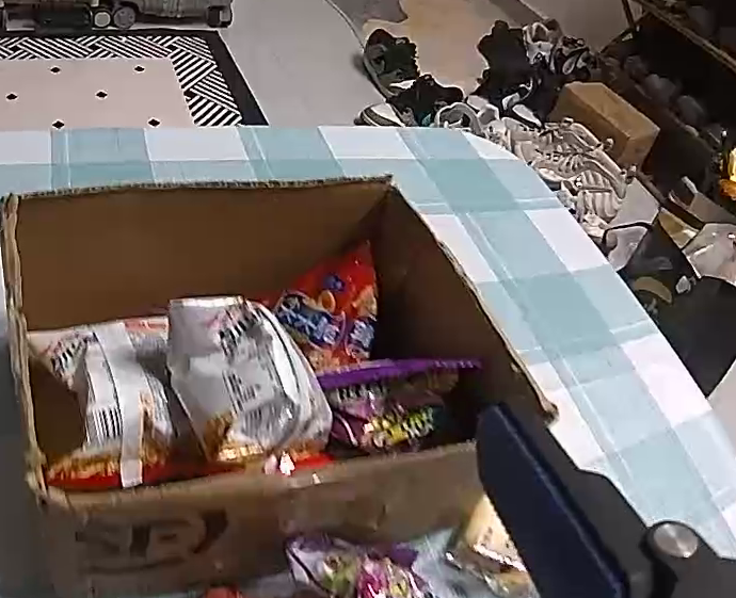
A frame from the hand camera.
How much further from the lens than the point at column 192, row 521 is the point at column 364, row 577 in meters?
The point at column 364, row 577 is farther by 0.050m.
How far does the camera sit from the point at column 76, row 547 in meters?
That's 0.226m.
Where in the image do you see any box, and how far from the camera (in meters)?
column 244, row 530, 0.257m
